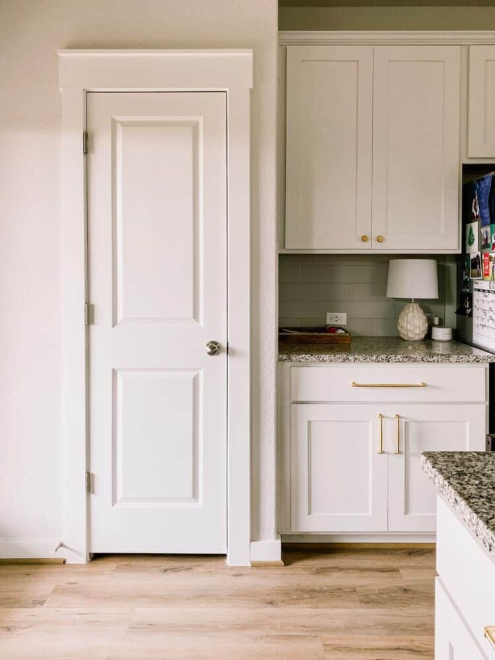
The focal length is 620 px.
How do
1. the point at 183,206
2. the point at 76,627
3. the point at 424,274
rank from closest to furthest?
the point at 76,627, the point at 183,206, the point at 424,274

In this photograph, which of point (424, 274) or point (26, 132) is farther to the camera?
point (424, 274)

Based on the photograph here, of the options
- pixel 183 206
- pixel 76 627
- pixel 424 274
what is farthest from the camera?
pixel 424 274

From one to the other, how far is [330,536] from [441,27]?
106 inches

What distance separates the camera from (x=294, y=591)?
2432mm

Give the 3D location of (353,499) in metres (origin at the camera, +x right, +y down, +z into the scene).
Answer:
(0.47, 0.75, 2.74)

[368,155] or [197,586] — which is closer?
[197,586]

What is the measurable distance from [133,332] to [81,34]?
126 centimetres

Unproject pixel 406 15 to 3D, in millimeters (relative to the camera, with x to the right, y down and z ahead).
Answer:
(852, -1682, 3309)

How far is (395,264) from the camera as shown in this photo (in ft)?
10.4

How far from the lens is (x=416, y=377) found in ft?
8.91

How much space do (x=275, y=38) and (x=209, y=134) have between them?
48cm

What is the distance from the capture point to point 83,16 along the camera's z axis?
2574 mm

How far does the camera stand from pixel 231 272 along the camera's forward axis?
2594 millimetres

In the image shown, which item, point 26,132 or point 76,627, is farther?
point 26,132

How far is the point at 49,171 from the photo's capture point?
2.63 m

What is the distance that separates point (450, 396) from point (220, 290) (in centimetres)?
111

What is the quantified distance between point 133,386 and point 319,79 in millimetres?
1663

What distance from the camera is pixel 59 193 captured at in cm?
263

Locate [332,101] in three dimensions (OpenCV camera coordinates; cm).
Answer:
(40, -108, 292)

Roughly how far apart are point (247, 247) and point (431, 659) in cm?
164

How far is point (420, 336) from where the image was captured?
10.4 feet

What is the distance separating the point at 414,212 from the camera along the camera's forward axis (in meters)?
2.96
